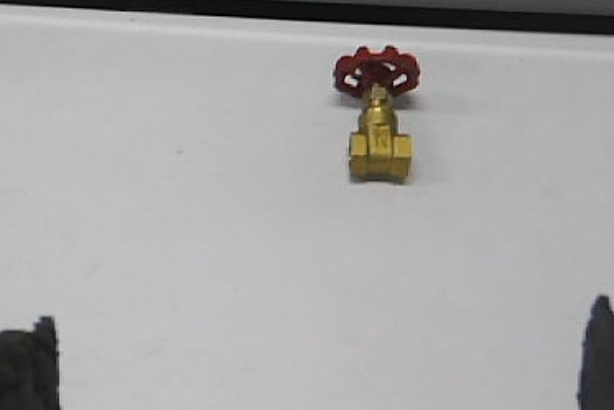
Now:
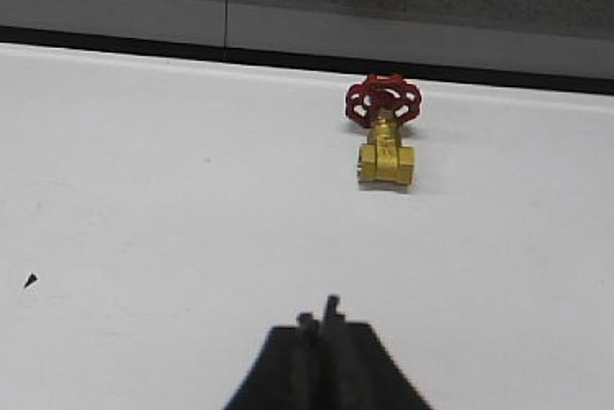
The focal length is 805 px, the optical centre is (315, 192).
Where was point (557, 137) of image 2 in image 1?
[576, 99]
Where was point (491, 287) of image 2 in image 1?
[493, 306]
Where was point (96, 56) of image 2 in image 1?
[51, 16]
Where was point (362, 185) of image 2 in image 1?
[353, 178]
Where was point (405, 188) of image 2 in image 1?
[402, 180]
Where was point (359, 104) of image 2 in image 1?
[350, 75]
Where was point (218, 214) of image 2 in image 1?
[190, 225]
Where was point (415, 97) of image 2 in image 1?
[413, 69]
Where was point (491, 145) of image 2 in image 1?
[500, 115]
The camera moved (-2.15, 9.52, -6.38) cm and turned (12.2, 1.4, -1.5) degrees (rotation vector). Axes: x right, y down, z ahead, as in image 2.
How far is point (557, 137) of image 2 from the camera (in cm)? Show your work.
In image 1: (576, 99)
Lens distortion: small
Corrected for the turn = (576, 99) rotated by (-12.2, -1.4, 1.5) degrees = (554, 278)
Disparity in y = 278 - 137 = 141 px
Pixels from centre = 278 - 192 = 86 px
Depth = (focal length * move down - pixels from centre * move ahead) / disparity = (805 * 9.52 - 86 * (-6.38)) / 141 = (7663.6 - (-548.68)) / 141 = 8212.28 / 141 = 58.2 cm
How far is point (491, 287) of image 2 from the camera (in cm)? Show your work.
In image 1: (493, 306)
Lens distortion: small
Corrected for the turn = (493, 306) rotated by (-12.2, -1.4, 1.5) degrees = (476, 493)
Disparity in y = 493 - 287 = 206 px
Pixels from centre = 493 - 192 = 301 px
Depth = (focal length * move down - pixels from centre * move ahead) / disparity = (805 * 9.52 - 301 * (-6.38)) / 206 = (7663.6 - (-1920.38)) / 206 = 9583.98 / 206 = 46.5 cm
